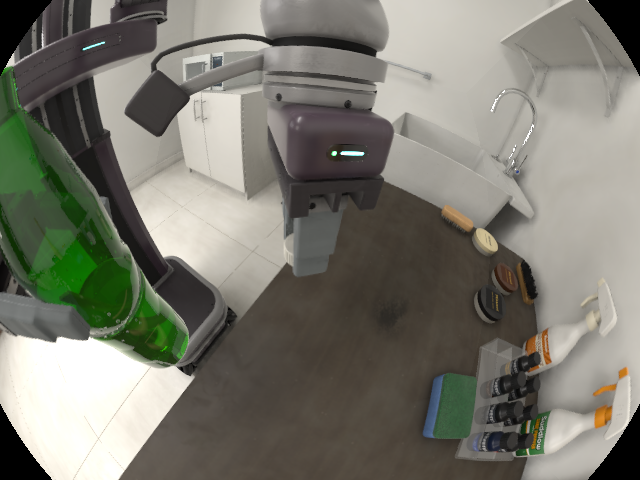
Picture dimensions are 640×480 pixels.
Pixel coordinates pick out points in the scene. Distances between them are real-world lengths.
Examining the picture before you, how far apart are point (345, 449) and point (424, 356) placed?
175 millimetres

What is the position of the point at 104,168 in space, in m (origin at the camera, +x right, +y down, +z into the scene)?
(-0.610, -0.202, 0.370)

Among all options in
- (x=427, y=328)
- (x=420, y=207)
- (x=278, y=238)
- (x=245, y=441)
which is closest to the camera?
(x=245, y=441)

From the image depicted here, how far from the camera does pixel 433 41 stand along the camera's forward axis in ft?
2.218

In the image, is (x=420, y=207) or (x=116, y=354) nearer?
(x=420, y=207)

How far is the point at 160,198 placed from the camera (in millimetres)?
1462

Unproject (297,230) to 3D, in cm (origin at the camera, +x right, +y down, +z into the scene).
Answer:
(-1.4, -0.6, 13.8)

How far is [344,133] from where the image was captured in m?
0.079

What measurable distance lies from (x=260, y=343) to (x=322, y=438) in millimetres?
148

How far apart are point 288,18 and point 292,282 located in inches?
12.33

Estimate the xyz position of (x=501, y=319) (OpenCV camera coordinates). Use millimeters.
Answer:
(378, 165, 317)

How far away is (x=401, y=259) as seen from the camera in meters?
0.389

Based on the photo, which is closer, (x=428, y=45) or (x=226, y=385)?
(x=226, y=385)

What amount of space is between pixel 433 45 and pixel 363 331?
1330 mm

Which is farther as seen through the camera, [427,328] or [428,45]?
[428,45]

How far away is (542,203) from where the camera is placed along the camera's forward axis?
17.07 inches

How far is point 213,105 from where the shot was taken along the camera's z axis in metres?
1.099

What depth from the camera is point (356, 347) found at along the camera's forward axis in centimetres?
26.9

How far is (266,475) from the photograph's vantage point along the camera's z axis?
13.6 cm

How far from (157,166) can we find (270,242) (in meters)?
1.545

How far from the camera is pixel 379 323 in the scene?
0.974 ft

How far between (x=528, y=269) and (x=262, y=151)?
161.2 centimetres

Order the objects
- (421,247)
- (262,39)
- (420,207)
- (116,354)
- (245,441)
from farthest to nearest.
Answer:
(116,354) → (420,207) → (421,247) → (245,441) → (262,39)
